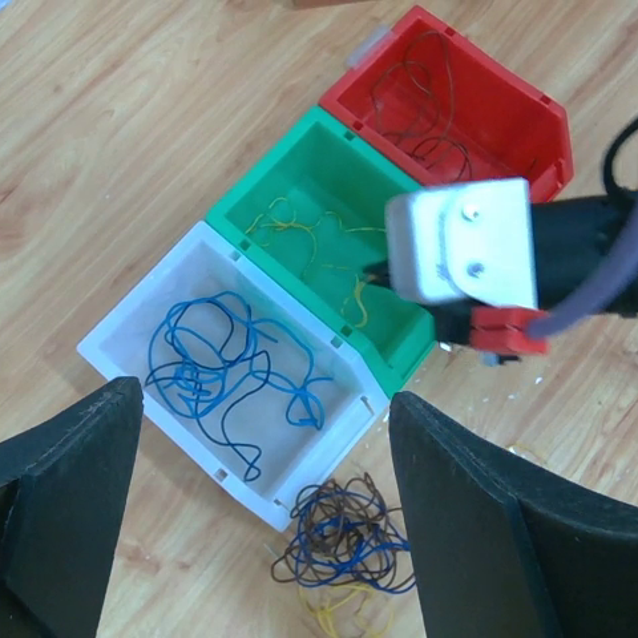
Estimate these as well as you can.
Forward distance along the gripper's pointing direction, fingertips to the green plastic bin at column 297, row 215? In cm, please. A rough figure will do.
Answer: Approximately 29 cm
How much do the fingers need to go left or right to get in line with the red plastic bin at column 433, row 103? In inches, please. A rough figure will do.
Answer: Right 5 in
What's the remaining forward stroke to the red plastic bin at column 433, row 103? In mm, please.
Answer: Approximately 376 mm
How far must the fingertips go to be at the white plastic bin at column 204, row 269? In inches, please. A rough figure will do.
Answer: Approximately 11 in
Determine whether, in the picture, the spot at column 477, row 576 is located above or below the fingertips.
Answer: Below
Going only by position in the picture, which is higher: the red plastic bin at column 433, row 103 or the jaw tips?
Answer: The red plastic bin at column 433, row 103
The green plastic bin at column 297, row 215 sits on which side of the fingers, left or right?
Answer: Right
